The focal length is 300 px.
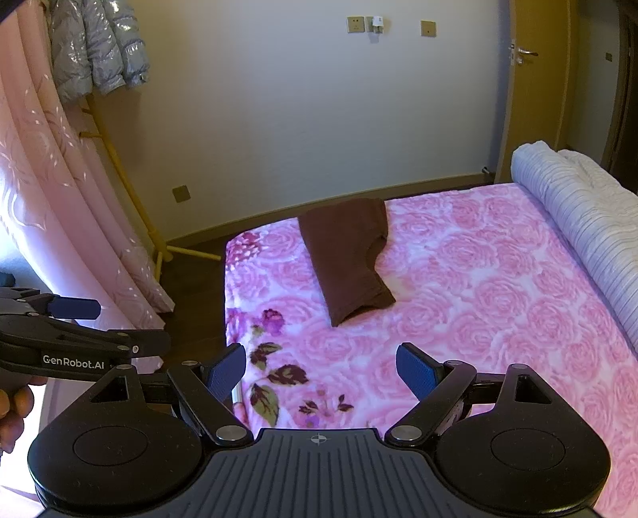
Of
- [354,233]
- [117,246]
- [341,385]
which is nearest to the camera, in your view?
[341,385]

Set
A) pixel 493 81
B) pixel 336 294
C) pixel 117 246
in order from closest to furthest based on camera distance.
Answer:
1. pixel 336 294
2. pixel 117 246
3. pixel 493 81

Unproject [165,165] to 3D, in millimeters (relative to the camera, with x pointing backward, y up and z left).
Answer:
(-1230, 533, 753)

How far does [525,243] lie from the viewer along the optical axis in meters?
0.615

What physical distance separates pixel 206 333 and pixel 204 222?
0.665m

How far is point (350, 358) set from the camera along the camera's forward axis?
0.477 metres

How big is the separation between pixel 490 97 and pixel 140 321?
6.867 ft

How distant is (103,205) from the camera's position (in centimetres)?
76.5

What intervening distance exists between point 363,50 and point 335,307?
122.1cm

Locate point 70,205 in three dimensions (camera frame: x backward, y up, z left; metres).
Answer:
(-0.598, 0.198, 0.709)

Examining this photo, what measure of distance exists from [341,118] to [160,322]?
1234mm

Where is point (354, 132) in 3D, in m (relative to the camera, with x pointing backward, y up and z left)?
(-1.359, 0.713, -0.168)

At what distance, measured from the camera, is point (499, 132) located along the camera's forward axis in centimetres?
146.9

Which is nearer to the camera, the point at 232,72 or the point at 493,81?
the point at 232,72

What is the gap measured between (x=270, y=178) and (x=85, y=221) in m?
0.950

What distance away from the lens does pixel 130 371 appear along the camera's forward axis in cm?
7.6

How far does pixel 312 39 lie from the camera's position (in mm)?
988

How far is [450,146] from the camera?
4.923 ft

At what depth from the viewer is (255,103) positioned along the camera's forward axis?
114.8cm

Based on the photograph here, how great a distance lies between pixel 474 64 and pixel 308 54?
2.975ft

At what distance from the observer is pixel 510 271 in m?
0.568

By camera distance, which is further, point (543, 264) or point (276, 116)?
point (276, 116)
